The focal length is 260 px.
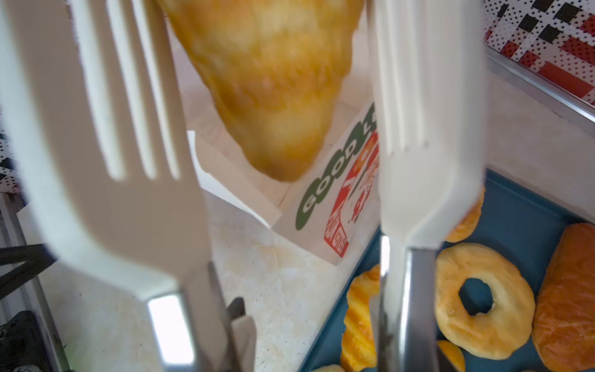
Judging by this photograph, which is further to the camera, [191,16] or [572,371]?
[572,371]

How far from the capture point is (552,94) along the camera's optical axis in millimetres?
349

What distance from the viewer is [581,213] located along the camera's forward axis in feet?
0.96

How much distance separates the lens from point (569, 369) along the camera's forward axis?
24.4 centimetres

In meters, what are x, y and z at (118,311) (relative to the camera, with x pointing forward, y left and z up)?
(0.387, 0.247, -0.162)

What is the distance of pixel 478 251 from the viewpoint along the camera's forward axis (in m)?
0.28

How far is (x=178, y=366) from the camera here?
0.188 ft

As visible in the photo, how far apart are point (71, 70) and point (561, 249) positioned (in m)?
0.41

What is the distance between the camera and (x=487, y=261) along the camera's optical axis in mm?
272

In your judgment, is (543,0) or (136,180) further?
(543,0)

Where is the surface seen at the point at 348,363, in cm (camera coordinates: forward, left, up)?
(28.4, -5.6, -17.5)

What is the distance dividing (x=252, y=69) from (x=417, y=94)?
0.04 metres

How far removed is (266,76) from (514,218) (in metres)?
0.37

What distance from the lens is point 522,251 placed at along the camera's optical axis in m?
0.29

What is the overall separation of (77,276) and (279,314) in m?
0.32

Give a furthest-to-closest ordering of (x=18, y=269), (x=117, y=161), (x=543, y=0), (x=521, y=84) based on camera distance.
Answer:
(x=521, y=84) → (x=543, y=0) → (x=18, y=269) → (x=117, y=161)

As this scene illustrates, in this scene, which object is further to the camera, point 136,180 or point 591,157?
point 591,157

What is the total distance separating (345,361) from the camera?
287 millimetres

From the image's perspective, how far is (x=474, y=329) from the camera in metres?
0.26

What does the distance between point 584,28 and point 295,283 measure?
0.48 meters

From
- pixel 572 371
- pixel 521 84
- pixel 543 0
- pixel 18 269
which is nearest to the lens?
pixel 18 269

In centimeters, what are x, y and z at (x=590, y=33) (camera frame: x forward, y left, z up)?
(29.1, -37.6, 18.3)

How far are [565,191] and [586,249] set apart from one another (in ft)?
0.27
